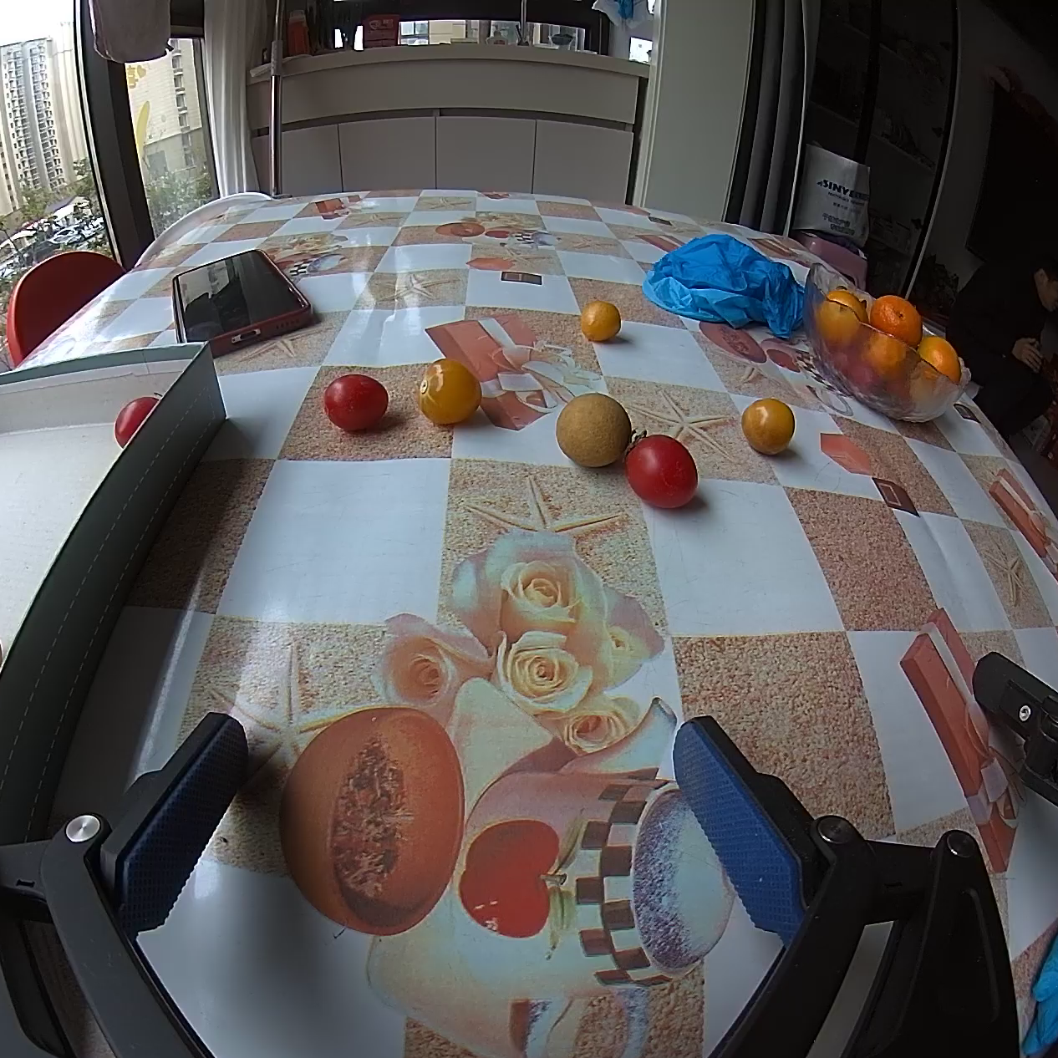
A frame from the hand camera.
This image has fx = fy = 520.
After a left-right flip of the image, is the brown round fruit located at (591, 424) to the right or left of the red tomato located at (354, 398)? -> left
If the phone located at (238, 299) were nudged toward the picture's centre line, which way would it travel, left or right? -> right
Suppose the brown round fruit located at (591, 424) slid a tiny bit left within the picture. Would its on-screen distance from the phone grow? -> no
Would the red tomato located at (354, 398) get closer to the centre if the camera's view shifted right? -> no
